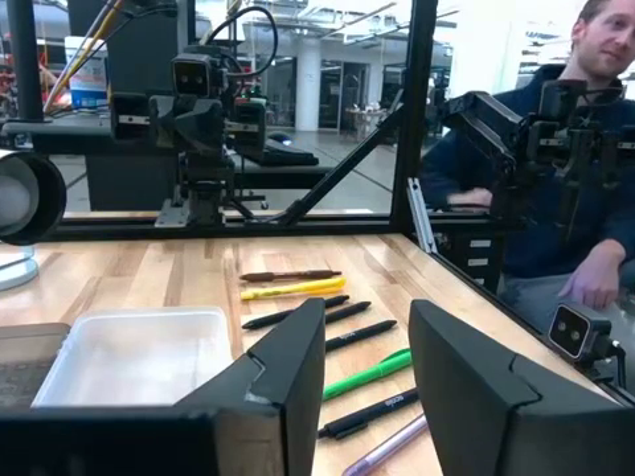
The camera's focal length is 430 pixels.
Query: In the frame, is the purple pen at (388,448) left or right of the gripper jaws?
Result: right
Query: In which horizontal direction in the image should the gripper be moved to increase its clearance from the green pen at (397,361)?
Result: left
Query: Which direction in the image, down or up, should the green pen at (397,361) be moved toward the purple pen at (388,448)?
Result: down
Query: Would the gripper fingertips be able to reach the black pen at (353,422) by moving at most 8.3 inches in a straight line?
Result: no
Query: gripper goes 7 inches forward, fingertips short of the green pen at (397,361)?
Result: yes
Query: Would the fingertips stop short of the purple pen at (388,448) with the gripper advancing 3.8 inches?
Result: yes
